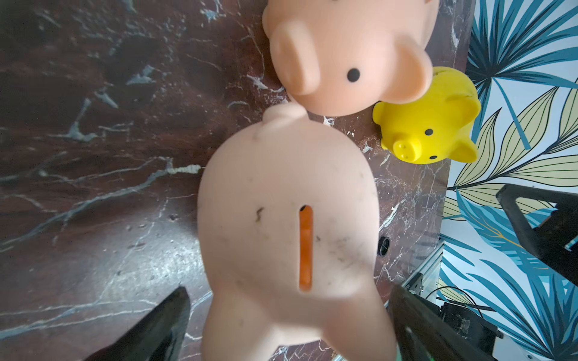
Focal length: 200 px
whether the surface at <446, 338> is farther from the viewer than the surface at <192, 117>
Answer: no
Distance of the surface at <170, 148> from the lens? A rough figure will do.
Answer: around 5 inches
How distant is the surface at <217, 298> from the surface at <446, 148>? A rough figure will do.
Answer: around 11 inches
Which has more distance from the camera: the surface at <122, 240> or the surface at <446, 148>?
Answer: the surface at <446, 148>
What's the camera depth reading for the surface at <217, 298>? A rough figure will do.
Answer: around 3 inches
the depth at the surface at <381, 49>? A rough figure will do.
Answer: around 4 inches
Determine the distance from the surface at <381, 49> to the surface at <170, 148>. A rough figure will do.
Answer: around 5 inches
